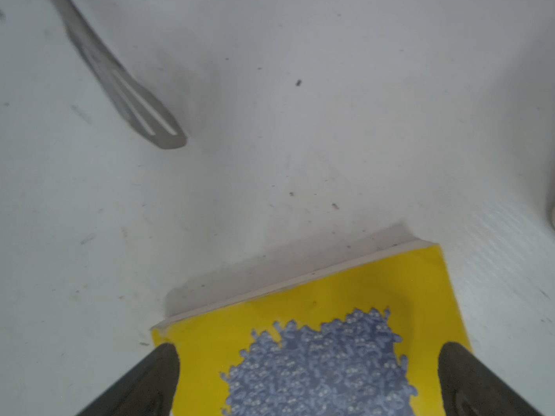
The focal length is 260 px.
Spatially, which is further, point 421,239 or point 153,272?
point 153,272

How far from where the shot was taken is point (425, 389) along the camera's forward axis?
7.9cm

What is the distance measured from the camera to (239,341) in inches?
4.71

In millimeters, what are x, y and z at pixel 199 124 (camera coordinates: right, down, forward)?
(-43, -43, 148)

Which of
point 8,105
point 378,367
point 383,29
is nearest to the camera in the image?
point 378,367

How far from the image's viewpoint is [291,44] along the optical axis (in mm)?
143

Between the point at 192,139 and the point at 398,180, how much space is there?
11.3cm

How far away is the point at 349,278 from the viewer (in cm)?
11.4

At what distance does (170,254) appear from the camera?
0.149 m

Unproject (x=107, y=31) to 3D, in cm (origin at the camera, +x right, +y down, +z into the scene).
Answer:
(-9.9, -9.6, 15.7)

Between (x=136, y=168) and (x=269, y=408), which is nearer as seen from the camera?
(x=269, y=408)

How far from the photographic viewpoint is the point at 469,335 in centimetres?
12.8

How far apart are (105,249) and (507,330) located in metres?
0.216

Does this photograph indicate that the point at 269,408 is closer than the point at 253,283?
Yes

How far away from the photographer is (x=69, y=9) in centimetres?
16.1

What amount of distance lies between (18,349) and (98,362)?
0.161 feet

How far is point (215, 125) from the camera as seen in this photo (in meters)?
0.147

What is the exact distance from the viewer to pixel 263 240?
0.142 metres

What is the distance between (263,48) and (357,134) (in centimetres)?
6.8

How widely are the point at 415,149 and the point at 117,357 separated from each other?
193 millimetres

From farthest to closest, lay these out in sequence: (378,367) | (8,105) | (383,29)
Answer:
(8,105), (383,29), (378,367)

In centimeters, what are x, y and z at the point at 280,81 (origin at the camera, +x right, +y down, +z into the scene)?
(0.2, -6.5, 14.3)

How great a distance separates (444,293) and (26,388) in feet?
0.749
